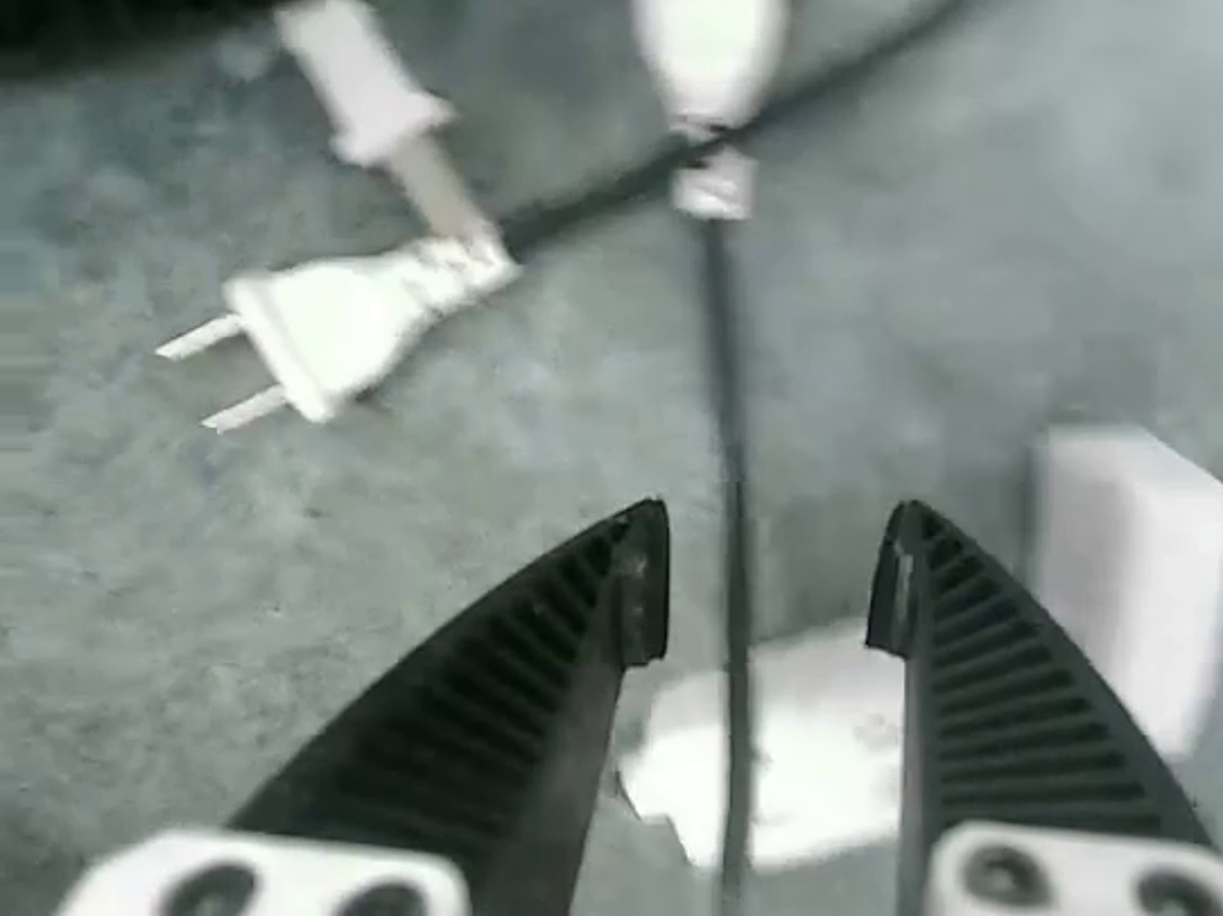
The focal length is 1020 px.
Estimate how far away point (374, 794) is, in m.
0.080
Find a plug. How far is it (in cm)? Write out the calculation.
Position in the image: (328, 326)
Endpoints: (301, 267), (385, 376)
Size in the image = sqrt((385 - 301)**2 + (376 - 267)**2) = 138 px
Actual size ~ 2.0 cm
Distance = focal length * actual size / size in the image = 1020 * 2.0 / 138 = 14.8 cm
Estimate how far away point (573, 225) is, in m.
0.167
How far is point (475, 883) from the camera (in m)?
0.075
